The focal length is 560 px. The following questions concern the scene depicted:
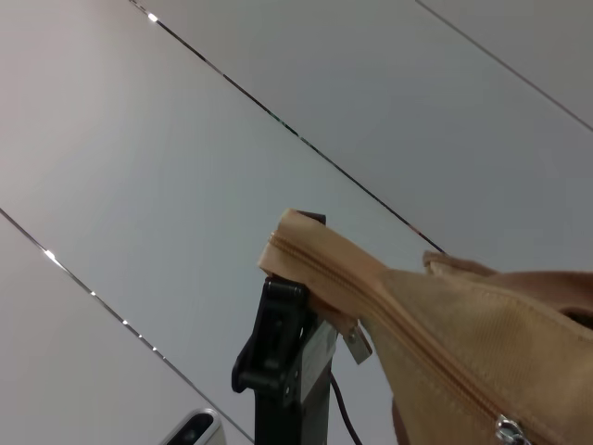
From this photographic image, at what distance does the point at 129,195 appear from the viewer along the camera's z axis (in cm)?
87.8

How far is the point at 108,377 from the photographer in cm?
79.7

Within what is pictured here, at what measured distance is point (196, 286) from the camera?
845 mm

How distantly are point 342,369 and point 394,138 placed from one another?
343mm

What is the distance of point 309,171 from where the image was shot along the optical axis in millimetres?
912

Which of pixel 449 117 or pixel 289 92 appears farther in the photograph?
pixel 289 92

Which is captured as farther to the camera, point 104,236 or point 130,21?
point 130,21

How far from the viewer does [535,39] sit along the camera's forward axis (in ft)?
1.614

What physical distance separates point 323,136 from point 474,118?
0.993 feet

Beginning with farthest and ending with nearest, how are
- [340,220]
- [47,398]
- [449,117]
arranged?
1. [340,220]
2. [47,398]
3. [449,117]

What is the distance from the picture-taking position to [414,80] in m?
0.641

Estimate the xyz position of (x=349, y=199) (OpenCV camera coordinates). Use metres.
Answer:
(0.076, -0.039, 0.904)

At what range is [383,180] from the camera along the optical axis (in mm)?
854

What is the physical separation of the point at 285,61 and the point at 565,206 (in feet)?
1.362

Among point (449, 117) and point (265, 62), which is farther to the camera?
point (265, 62)

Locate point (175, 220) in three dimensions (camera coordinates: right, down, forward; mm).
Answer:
(-198, -5, 873)

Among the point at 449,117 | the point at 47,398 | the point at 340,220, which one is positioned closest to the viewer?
the point at 449,117

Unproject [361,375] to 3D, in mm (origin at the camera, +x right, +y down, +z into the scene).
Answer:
(87, 224, 828)

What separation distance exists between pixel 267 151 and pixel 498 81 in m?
0.439

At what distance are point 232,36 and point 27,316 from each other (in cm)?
50.5

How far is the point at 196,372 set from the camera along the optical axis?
0.809 m

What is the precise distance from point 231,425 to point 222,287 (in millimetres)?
196

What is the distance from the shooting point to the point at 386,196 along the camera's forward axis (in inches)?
34.75
